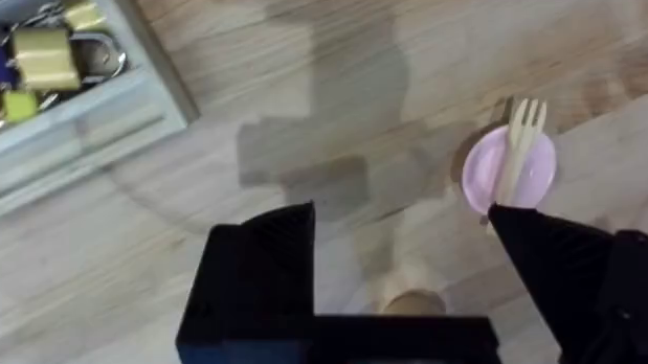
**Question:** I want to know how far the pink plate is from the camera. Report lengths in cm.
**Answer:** 31.4 cm.

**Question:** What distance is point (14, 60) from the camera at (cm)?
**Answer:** 23.0 cm.

